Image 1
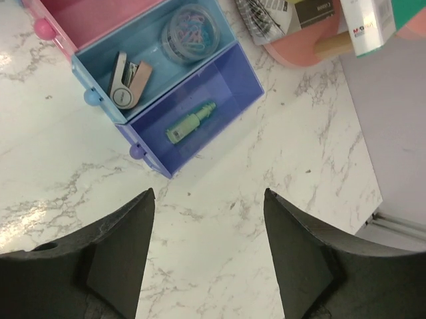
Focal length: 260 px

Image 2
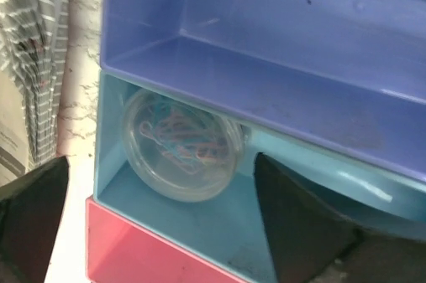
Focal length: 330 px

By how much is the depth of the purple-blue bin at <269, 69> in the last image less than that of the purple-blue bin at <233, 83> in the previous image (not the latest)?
21.6 centimeters
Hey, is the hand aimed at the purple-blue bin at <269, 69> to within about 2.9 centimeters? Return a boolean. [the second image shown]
false
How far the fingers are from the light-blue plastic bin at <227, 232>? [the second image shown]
5.0 centimeters
